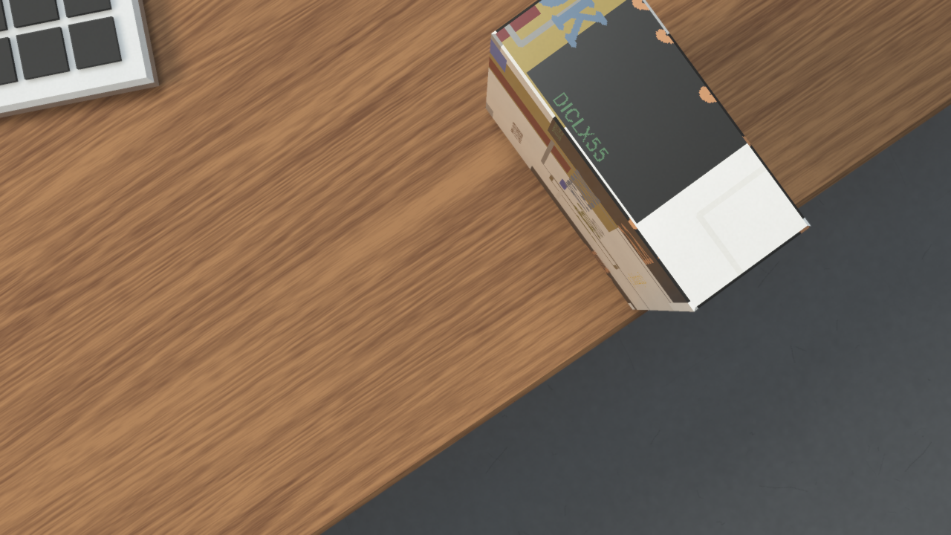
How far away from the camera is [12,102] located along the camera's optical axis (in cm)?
60.5

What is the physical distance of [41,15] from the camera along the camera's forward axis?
0.602 metres

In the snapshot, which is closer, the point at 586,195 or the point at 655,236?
the point at 655,236

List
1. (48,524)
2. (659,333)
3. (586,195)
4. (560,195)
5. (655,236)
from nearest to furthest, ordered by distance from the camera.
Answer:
(655,236)
(586,195)
(560,195)
(48,524)
(659,333)

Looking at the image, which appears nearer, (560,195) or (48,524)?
(560,195)

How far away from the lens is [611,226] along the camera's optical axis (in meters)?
0.492

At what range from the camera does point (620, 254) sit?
52.3cm

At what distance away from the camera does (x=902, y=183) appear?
1.437 m

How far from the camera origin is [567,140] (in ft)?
1.477

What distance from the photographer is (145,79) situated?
60.6 centimetres

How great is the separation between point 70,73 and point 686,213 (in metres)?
0.262

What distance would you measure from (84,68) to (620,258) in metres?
0.211

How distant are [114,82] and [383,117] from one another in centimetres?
9.8

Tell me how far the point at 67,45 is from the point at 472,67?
146 millimetres

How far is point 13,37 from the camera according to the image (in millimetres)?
605

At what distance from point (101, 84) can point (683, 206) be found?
0.828ft

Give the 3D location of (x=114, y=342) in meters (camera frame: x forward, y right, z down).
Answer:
(0.617, -0.133, 0.027)

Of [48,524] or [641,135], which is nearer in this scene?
[641,135]

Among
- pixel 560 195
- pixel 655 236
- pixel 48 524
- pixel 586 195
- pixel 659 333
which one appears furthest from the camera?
pixel 659 333

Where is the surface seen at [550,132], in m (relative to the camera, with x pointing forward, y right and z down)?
(0.475, 0.021, -0.038)

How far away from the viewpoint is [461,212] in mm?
618

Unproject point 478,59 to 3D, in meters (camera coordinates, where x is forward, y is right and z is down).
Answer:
(0.620, 0.001, -0.077)

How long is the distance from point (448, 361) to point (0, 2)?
0.677ft
